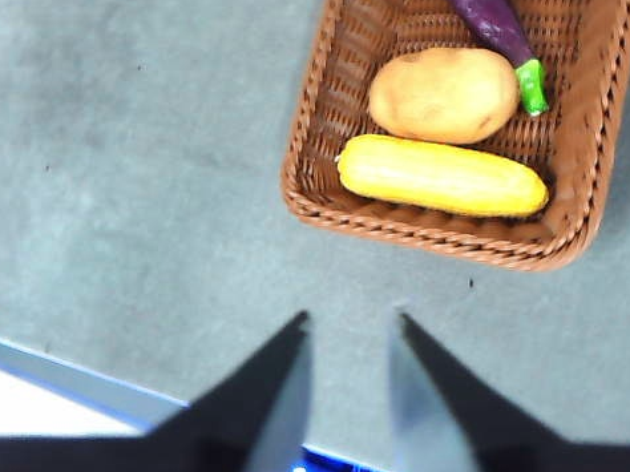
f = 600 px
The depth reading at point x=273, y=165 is 460 millimetres.
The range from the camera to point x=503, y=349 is 373 millimetres.
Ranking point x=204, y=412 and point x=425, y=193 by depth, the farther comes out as point x=425, y=193.
